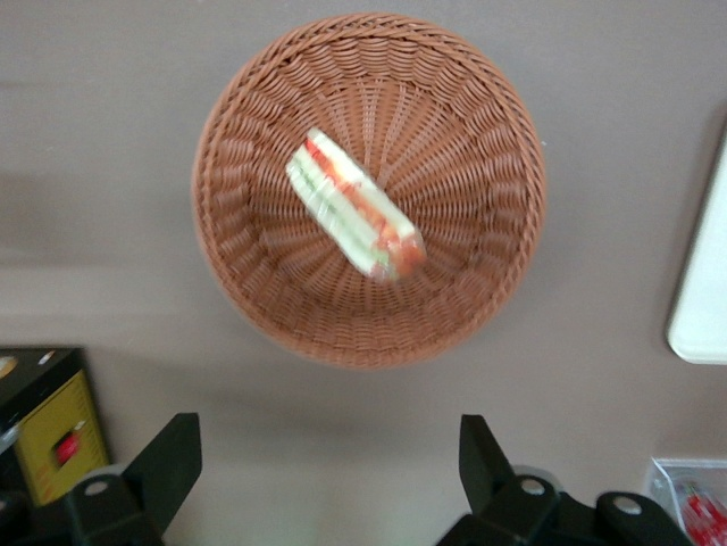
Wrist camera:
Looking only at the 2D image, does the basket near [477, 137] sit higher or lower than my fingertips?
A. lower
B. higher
B. higher

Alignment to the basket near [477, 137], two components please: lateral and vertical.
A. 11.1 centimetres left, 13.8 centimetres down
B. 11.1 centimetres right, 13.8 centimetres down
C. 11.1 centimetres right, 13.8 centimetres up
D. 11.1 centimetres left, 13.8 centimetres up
C. 11.1 centimetres right, 13.8 centimetres up

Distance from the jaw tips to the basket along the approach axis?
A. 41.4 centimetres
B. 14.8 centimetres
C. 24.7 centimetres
C. 24.7 centimetres

